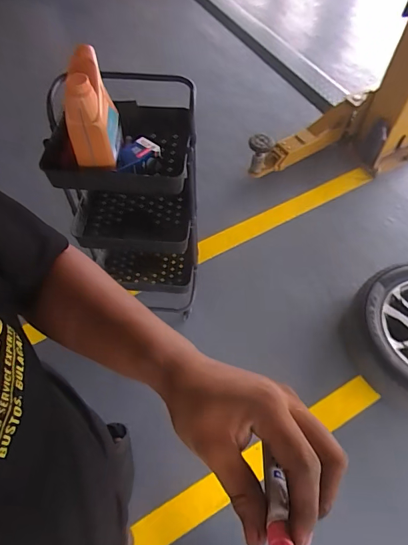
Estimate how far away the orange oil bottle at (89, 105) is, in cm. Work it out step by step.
Opposite edges: (78, 45), (102, 167)
Real span ~ 32.0 cm
Span in pixels = sqrt((102 - 78)**2 + (167 - 45)**2) = 124 px
Focal length ~ 390 px
Depth = focal length * real span / span in pixels = 390 * 32.0 / 124 = 100.6 cm
